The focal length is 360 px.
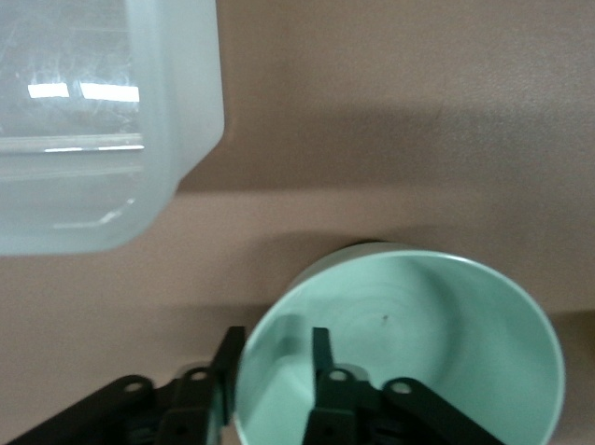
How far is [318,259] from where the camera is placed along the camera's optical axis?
0.532ft

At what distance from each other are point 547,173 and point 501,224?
2.8 cm

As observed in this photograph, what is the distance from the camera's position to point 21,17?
0.135 metres

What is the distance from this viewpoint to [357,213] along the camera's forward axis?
15.7 centimetres

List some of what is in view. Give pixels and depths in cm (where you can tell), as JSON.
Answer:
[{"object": "clear box", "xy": [92, 139]}, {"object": "bowl", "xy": [418, 343], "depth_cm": 16.8}]

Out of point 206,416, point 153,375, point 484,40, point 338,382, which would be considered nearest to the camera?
point 206,416

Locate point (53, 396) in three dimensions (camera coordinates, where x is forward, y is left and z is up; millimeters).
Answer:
(177, 120, -86)

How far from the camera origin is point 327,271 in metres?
0.121

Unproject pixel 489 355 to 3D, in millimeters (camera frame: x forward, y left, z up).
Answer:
(147, -79, -55)

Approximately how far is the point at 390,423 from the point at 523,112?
5.16 inches

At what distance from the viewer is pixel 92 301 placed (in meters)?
0.165

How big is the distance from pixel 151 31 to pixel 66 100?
119 millimetres

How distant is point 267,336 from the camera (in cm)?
15.2

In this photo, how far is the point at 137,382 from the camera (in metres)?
0.111

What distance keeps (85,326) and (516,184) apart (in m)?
0.205

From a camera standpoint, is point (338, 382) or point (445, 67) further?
point (445, 67)

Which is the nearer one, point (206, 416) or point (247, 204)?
point (206, 416)

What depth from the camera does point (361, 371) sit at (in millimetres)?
144
